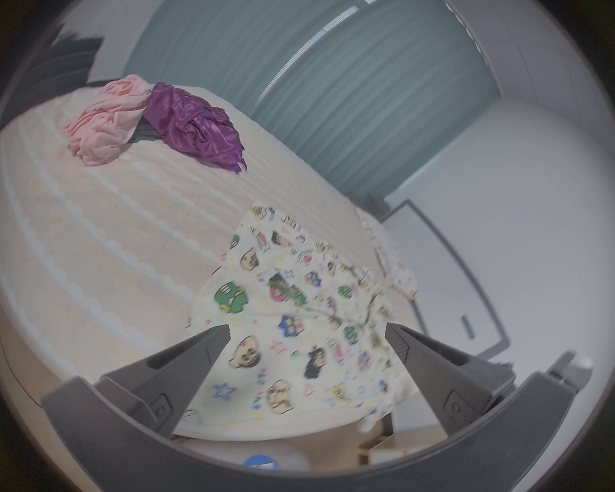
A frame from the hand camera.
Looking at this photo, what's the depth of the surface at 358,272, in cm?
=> 58.1 centimeters.
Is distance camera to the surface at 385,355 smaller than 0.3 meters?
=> No.
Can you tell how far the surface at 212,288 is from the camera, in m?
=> 0.211 meters.
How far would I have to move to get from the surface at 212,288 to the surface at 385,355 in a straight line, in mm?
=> 481 millimeters.
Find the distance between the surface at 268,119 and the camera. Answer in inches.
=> 48.4 inches.
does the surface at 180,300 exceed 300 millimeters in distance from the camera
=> No.
